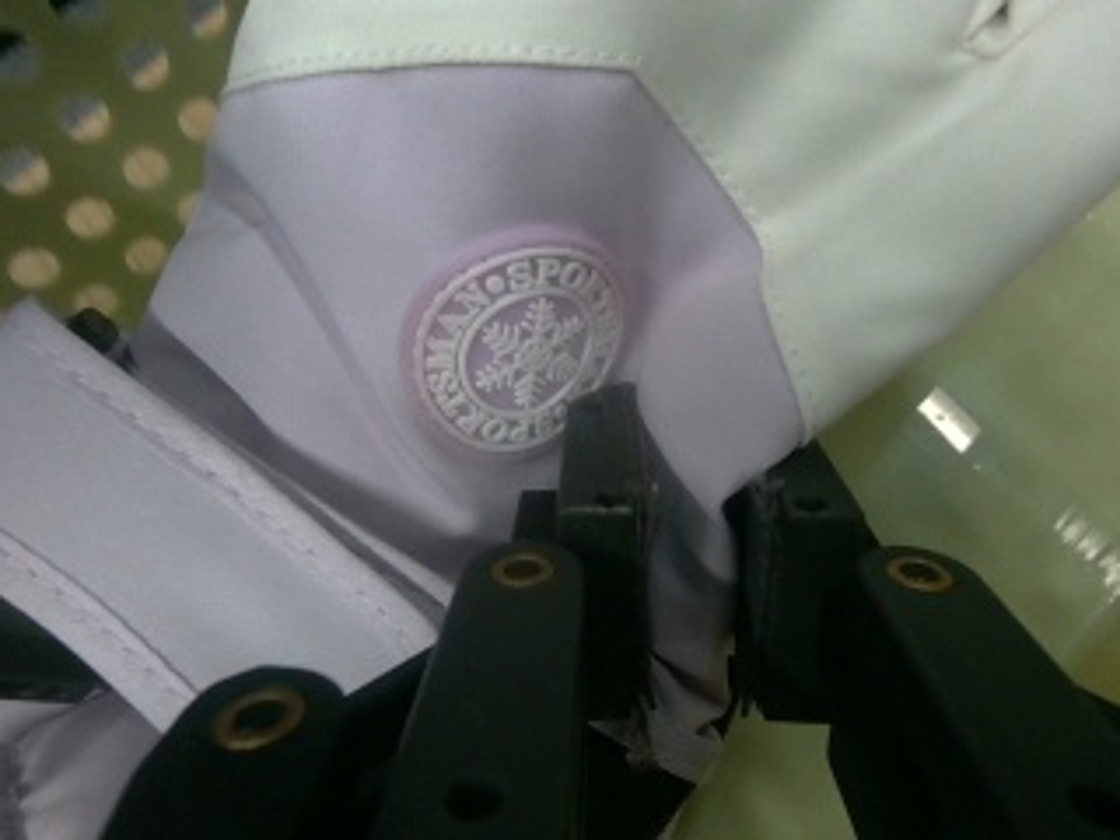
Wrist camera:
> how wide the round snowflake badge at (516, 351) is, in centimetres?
~2.6 centimetres
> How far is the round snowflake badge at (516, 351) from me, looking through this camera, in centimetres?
~8.5 centimetres
